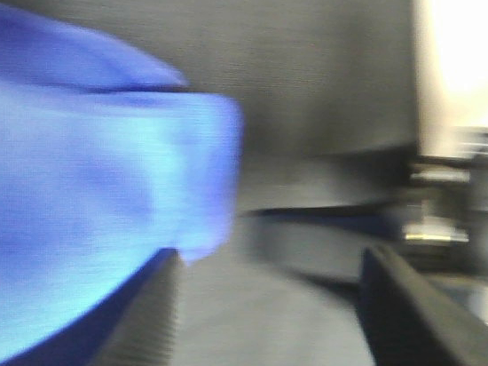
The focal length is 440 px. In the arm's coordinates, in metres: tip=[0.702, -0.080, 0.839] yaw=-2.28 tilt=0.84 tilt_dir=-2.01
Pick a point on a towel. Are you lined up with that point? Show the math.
Towel: at (96, 210)
Going straight down, the gripper lands at: (92, 208)
Gap right in the image ~ 0.002 m
Gap up in the image ~ -0.001 m
Image right, in the arm's axes = (cos(yaw), sin(yaw)) = (cos(-2.28), sin(-2.28)) = (-0.651, -0.759)
Image up, in the arm's axes = (-sin(yaw), cos(yaw)) = (0.759, -0.651)
Move = gap right * image right + gap up * image up = 0.002 * (-0.651, -0.759) + (-0.001) * (0.759, -0.651) = (-0.002, -0.001) m
Target = tip + move = (0.702, -0.080) + (-0.002, -0.001) = (0.700, -0.081) m
Length of the move = sqrt((-0.002)**2 + (-0.001)**2) = 0.002 m
Lined up (within 0.02 m)? 0.002 < 0.02, so yes
